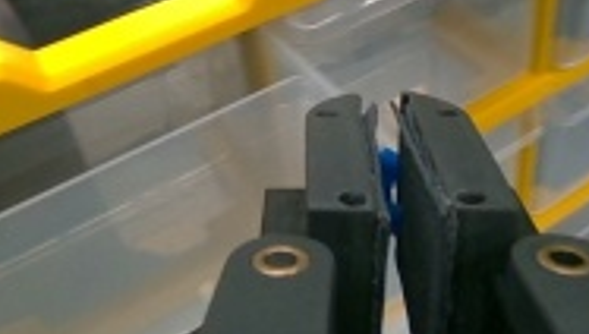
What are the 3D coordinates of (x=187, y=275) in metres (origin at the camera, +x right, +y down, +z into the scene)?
(-0.029, 0.029, 0.191)

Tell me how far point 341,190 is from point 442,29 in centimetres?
16.9

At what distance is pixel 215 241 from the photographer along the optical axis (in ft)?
0.619

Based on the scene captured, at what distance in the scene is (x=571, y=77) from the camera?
0.286 meters

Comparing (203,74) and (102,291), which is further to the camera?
(203,74)

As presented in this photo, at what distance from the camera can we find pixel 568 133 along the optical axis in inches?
12.72

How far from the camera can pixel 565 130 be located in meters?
0.313

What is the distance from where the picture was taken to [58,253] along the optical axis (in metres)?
0.162

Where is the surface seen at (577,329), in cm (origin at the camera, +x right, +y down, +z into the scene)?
(2.6, 1.5, 6.2)

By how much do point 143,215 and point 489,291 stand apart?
107 millimetres

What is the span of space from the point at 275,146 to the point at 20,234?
0.212 feet

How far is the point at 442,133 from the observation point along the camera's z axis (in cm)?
9.7

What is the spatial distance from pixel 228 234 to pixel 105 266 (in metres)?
0.034

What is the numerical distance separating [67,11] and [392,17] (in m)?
0.101

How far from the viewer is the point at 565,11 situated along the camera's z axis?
0.262 metres

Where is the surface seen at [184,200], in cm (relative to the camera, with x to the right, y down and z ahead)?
(-2.8, 0.8, 17.4)

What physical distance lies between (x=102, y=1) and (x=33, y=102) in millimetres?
40

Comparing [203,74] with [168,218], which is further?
[203,74]

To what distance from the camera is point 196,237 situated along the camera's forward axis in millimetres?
185

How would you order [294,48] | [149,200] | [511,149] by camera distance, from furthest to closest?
[511,149] > [294,48] > [149,200]

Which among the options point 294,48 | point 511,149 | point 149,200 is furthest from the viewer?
point 511,149

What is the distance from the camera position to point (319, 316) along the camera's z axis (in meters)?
0.065
